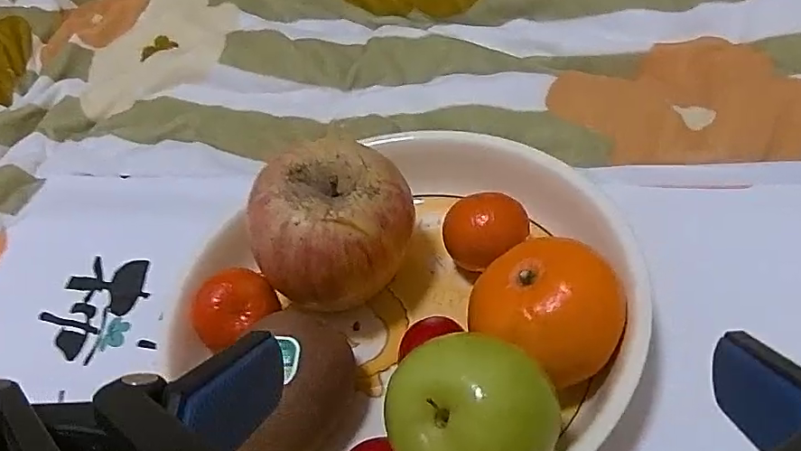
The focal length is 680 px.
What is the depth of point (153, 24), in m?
0.881
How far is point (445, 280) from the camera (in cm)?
29.2
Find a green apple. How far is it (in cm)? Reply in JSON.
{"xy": [473, 411], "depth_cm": 18.2}
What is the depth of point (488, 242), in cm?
27.5
